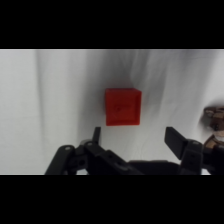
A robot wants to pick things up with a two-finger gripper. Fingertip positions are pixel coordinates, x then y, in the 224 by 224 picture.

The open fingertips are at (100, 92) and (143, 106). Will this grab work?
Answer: Yes

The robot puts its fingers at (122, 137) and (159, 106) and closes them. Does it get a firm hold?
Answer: No

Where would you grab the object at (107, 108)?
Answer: [[100, 105], [143, 105]]

